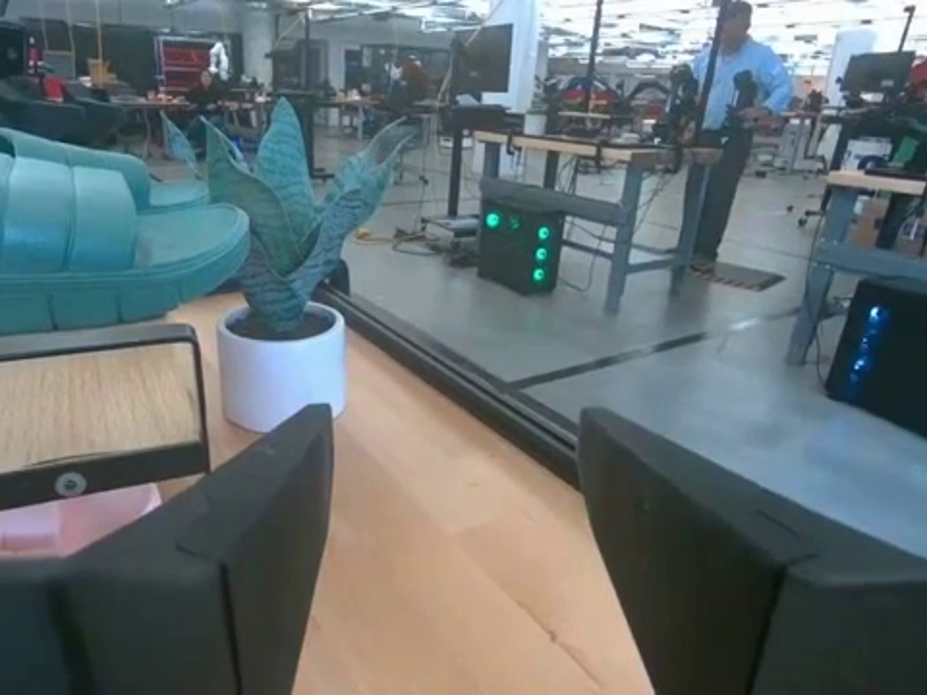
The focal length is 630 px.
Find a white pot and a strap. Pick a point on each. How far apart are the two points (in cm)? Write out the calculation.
White pot: at (280, 375), depth ≈ 44.8 cm
Strap: at (20, 215), depth ≈ 23.8 cm
Gap across the image ≈ 9.4 cm
Depth gap = 44.8 - 23.8 = 21.0 cm
Total distance = √(gap across the image² + depth gap²) = √(9.4² + 21.0²) = 23.0 cm
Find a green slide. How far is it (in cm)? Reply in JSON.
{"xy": [28, 253], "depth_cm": 23.9}
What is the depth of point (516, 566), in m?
0.338
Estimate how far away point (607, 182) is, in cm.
359.8
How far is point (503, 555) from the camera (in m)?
0.346
